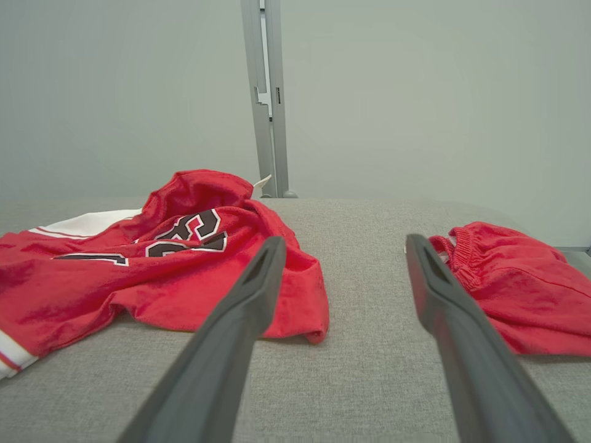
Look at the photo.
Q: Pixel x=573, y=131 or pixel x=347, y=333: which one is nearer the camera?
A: pixel x=347, y=333
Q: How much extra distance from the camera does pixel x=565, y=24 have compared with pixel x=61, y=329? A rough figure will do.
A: 333 mm
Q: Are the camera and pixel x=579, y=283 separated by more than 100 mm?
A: yes
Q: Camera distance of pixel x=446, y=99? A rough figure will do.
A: 692 mm
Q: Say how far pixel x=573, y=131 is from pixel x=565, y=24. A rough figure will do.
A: 262 mm
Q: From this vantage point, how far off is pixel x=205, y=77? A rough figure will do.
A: 715 mm
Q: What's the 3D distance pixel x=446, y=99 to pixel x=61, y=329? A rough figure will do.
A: 799 mm
